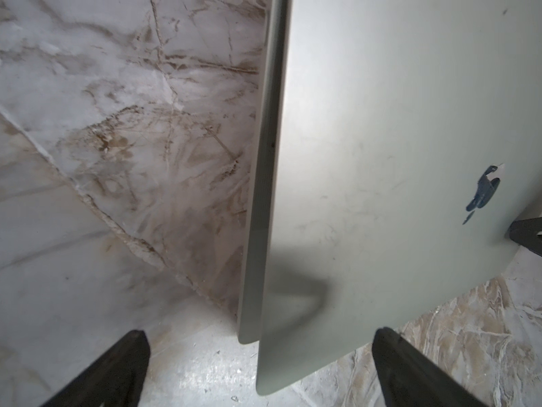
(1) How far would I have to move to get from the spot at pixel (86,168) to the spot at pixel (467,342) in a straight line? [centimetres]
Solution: 38.9
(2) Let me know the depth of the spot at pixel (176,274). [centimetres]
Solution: 15.8
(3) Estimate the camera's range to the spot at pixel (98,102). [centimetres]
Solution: 16.0
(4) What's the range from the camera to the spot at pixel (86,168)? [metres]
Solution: 0.150
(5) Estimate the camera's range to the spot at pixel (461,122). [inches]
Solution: 4.5
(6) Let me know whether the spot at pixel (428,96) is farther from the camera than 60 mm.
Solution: Yes.
